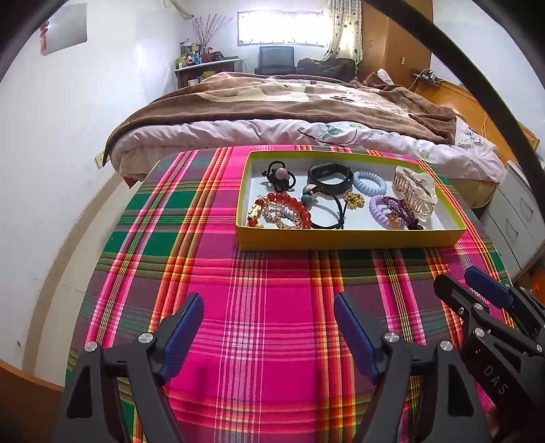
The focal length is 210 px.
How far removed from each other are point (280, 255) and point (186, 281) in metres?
0.093

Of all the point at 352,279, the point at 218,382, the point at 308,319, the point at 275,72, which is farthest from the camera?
the point at 275,72

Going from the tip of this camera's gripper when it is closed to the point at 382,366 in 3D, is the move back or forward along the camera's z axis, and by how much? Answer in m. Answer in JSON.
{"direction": "back", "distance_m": 0.075}

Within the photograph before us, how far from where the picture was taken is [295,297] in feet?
0.571

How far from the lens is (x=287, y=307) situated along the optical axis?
0.168 m

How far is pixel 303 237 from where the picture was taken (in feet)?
0.610

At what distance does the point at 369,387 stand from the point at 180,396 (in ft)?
0.475

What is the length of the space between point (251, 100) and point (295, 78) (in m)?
1.081

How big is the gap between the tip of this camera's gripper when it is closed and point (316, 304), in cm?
5.9

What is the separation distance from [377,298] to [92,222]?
1.515 m

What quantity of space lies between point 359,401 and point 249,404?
0.082 metres

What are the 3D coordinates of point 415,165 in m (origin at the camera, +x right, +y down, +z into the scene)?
(0.244, -0.122, 0.275)

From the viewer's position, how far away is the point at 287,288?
180mm

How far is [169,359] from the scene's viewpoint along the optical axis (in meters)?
0.061

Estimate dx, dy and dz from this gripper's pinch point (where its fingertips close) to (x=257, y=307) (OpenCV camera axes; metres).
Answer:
(-0.010, 0.023, 0.038)

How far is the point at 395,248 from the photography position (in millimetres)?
205

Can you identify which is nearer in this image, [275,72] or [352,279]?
[352,279]

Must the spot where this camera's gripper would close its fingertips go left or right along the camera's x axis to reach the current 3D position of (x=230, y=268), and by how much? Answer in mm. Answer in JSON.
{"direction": "left", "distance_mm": 37}

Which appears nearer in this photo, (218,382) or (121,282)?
(218,382)

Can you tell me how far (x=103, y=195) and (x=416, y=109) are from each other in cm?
225.5

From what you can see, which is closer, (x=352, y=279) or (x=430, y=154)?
(x=352, y=279)

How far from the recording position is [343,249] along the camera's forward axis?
20.3 centimetres

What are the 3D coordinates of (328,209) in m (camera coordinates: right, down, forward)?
(0.069, -0.034, 0.242)

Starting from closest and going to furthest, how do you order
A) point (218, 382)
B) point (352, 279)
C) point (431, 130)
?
point (218, 382), point (352, 279), point (431, 130)

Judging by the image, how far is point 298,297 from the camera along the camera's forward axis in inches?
6.85

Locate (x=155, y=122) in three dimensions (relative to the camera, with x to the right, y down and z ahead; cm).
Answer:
(-39.3, -39.6, 55.9)

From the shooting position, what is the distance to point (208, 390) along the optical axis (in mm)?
121
